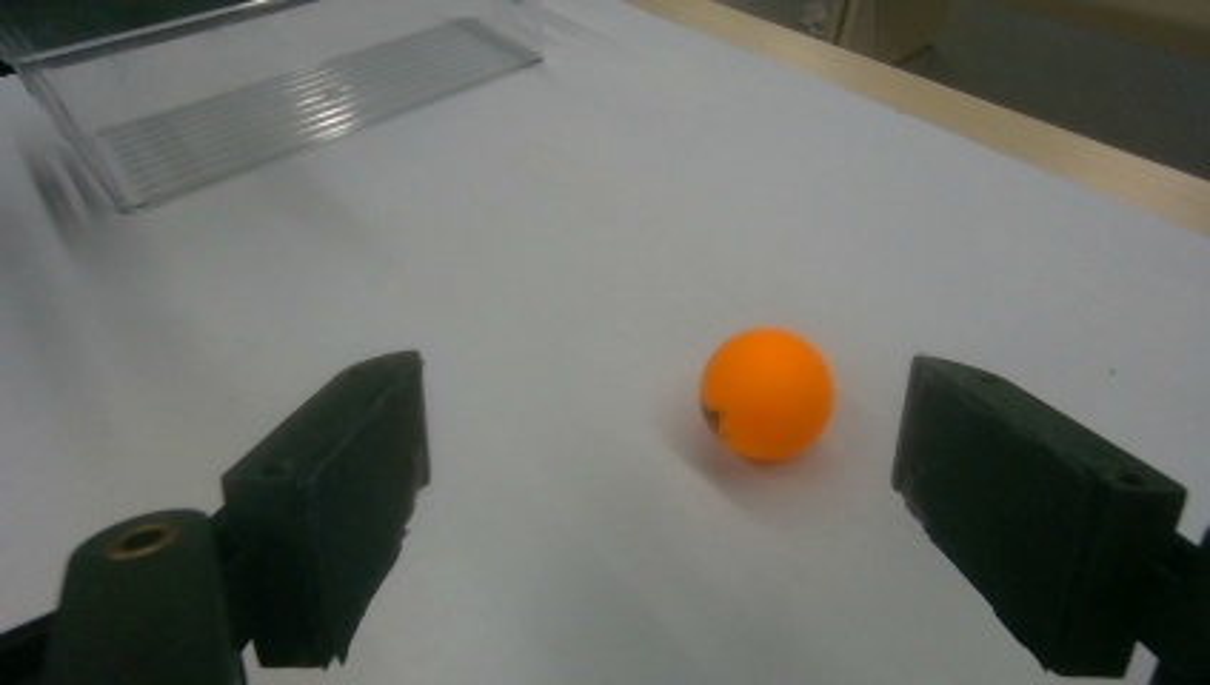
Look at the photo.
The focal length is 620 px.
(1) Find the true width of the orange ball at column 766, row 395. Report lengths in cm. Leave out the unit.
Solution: 4.0
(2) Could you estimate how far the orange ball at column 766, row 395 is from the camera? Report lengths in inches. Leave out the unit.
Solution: 7.1
